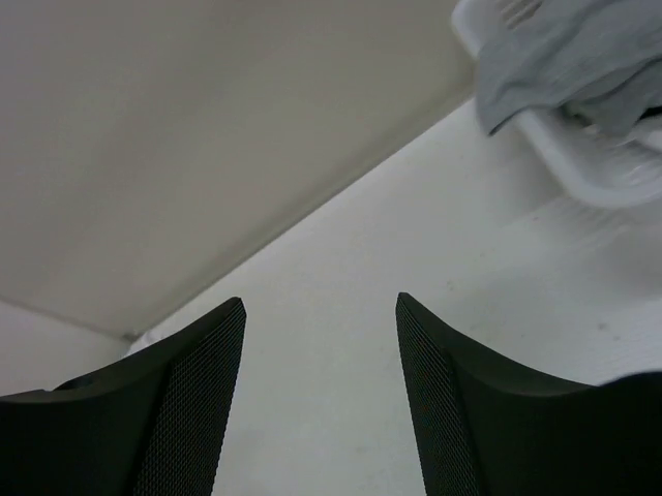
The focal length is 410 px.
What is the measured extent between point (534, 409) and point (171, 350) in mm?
79

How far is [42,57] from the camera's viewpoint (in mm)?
466

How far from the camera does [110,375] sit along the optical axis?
80 mm

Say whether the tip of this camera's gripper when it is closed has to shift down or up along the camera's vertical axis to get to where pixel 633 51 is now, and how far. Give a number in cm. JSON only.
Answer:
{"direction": "up", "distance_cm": 16.3}

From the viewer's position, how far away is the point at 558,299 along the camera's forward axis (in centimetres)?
34.7

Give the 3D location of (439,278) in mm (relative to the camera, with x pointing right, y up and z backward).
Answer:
(114, -29, -438)

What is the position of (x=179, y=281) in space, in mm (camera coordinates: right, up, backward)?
(-311, -61, -823)

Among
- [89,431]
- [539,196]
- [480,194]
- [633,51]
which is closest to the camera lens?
[89,431]

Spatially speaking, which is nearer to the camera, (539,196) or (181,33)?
(539,196)

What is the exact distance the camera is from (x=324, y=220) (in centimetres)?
62.9

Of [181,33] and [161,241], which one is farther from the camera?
[161,241]

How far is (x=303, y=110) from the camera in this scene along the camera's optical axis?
55.3 cm

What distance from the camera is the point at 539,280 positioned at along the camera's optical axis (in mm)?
364

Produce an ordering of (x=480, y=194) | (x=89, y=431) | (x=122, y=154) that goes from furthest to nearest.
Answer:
(x=122, y=154)
(x=480, y=194)
(x=89, y=431)

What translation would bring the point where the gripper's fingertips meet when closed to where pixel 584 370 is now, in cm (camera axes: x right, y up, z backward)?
(19.9, -7.2, -16.0)

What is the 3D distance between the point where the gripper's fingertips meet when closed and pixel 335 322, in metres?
0.370

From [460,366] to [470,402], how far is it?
0.013 meters

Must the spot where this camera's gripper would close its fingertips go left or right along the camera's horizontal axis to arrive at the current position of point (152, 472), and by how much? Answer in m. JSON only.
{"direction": "left", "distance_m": 0.029}

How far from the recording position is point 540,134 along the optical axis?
0.298 metres

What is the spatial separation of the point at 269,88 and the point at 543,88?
0.332 metres

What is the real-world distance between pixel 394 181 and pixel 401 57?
157 mm

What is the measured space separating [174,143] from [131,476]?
57.2 centimetres

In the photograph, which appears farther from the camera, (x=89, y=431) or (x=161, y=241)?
(x=161, y=241)

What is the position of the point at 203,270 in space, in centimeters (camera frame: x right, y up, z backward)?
(-25.5, -3.7, -80.0)

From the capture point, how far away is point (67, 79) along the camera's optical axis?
1.597 ft

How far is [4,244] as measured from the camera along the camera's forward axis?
69.4 centimetres

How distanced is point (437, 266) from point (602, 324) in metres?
0.169
